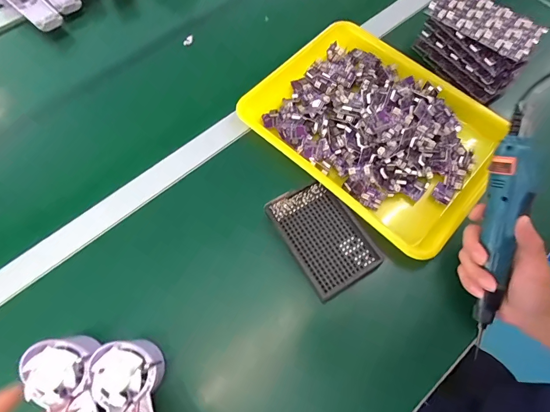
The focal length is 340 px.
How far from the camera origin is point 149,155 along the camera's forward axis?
3.087ft

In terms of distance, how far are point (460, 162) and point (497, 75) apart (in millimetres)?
135

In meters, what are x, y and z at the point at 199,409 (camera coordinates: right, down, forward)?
(-0.101, 0.277, 0.466)

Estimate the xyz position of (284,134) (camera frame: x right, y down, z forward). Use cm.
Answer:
(1.4, -9.9, 47.3)

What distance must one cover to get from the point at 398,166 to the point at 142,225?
37.6 cm

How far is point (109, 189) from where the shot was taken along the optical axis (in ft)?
3.187

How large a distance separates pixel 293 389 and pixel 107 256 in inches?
12.95

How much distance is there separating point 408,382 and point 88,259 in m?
0.480

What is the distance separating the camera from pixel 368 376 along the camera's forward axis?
18.86 inches

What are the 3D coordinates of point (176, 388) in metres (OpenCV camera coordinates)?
(-0.135, 0.251, 0.476)

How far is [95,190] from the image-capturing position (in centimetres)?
95.7

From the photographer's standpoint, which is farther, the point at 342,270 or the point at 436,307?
the point at 436,307

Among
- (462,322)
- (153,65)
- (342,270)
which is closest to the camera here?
(342,270)

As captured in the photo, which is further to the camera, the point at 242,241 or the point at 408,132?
the point at 242,241

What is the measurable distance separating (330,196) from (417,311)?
21.5 centimetres

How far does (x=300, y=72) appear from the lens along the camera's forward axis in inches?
21.30

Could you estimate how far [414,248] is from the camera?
403mm

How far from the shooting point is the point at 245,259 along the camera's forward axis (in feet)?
1.742

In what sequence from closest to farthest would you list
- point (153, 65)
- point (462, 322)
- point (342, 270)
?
point (342, 270), point (462, 322), point (153, 65)

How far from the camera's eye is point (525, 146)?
32.6cm

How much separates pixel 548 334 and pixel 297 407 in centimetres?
32.6

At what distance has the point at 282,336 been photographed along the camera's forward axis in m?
0.512

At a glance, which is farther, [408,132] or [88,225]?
[88,225]
